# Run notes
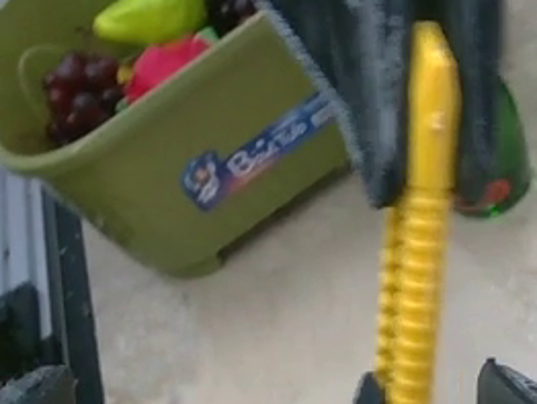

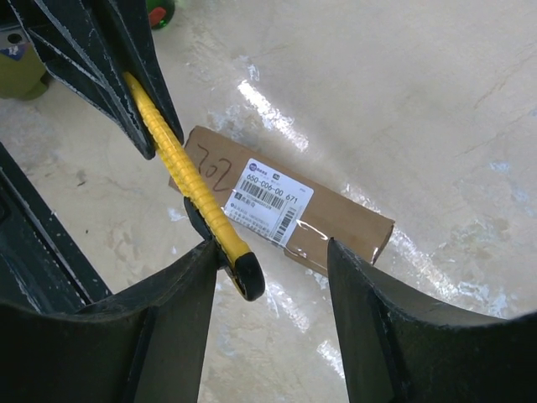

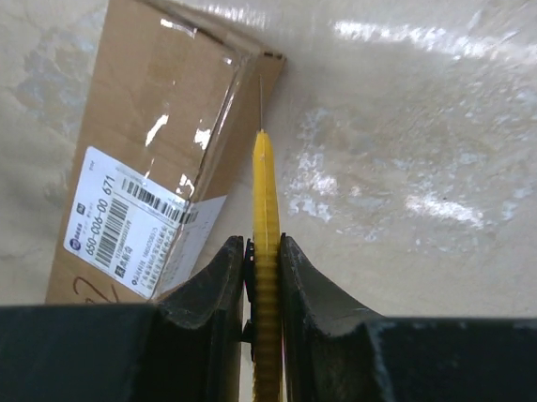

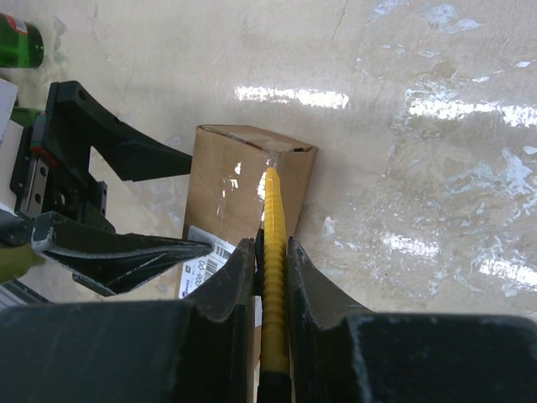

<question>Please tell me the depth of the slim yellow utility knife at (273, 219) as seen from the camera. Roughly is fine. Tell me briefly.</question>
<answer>Approximately 14 centimeters.</answer>
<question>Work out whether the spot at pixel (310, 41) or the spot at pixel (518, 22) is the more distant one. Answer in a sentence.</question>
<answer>That's the spot at pixel (310, 41).</answer>
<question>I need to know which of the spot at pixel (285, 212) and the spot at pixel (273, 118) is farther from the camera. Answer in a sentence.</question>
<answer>That would be the spot at pixel (273, 118).</answer>
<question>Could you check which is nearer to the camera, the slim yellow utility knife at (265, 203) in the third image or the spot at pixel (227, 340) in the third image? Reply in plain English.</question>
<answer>Looks like the spot at pixel (227, 340) in the third image.</answer>
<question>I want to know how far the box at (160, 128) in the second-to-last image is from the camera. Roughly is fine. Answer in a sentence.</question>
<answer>That's 18 centimeters.</answer>
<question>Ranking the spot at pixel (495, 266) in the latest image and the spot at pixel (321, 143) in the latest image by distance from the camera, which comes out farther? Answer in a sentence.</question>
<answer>The more distant is the spot at pixel (321, 143) in the latest image.</answer>
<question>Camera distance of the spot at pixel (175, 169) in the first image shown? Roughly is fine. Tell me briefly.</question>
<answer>Close to 53 centimeters.</answer>
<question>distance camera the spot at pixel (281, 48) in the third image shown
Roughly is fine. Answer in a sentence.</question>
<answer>The depth is 22 centimeters.</answer>
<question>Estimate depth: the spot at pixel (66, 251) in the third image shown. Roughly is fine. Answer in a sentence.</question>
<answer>I'd estimate 23 centimeters.</answer>
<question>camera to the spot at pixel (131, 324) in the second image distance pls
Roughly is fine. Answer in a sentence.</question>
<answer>I'd estimate 6 centimeters.</answer>
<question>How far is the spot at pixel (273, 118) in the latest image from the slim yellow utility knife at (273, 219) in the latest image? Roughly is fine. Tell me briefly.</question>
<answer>roughly 18 centimeters</answer>
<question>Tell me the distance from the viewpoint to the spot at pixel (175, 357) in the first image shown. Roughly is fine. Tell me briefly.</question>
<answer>Roughly 58 centimeters from the viewpoint.</answer>
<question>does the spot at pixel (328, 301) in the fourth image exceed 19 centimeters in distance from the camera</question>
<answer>nope</answer>
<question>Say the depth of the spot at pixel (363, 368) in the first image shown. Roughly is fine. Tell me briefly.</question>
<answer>Looks like 50 centimeters.</answer>
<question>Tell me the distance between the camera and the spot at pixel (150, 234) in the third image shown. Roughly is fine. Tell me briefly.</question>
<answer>Roughly 21 centimeters from the viewpoint.</answer>
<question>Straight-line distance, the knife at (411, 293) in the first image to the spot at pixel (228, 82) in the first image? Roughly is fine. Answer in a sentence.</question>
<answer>They're about 37 centimeters apart.</answer>
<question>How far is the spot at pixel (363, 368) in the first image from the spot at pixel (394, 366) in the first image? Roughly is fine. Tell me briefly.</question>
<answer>Approximately 36 centimeters.</answer>
